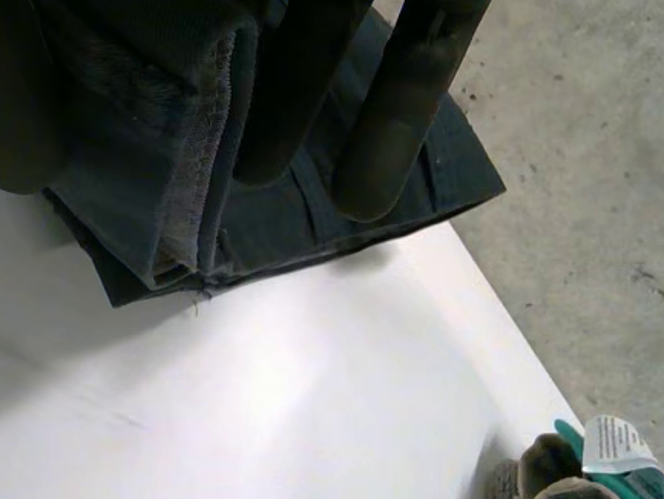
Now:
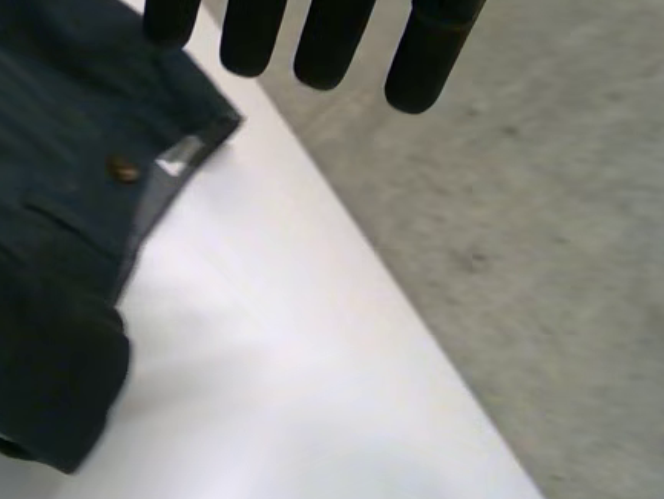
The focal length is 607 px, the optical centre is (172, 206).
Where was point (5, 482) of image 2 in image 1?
[60, 351]
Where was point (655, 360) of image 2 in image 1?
[636, 192]
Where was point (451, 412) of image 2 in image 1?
[441, 250]
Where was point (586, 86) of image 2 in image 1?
out of view
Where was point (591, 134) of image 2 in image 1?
out of view
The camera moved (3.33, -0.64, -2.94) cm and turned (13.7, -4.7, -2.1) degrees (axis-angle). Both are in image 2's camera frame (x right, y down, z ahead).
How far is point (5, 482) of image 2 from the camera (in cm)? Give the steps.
Same point in image 1: (60, 351)
Lens distortion: small
Without the rotation = (60, 351) rotated by (-13.7, 4.7, 2.1) degrees = (95, 510)
Parallax in x = 95 - 5 = 90 px
Pixels from centre = 95 - 172 = -77 px
Depth = (focal length * move right - pixels from centre * move ahead) / parallax = (607 * 3.33 - (-77) * (-2.94)) / 90 = (2021.31 - 226.38) / 90 = 1794.93 / 90 = 19.9 cm
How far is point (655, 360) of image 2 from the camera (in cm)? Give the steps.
Same point in image 1: (636, 192)
Lens distortion: too large to triangulate
Estimated depth: about 46.8 cm
